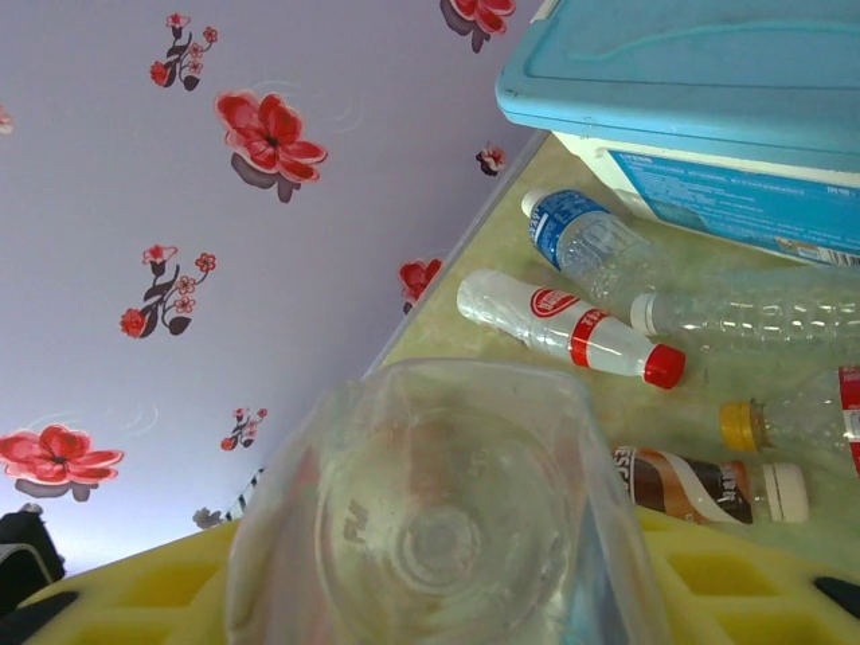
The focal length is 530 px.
The breadth of the blue-labelled bottle is about 6.2 cm.
Based on the photo, the length of the white cap near [784, 477] is estimated at 3.2 cm.
Looking at the white cap near [784, 477] and the blue-labelled bottle, the camera sits closer to the white cap.
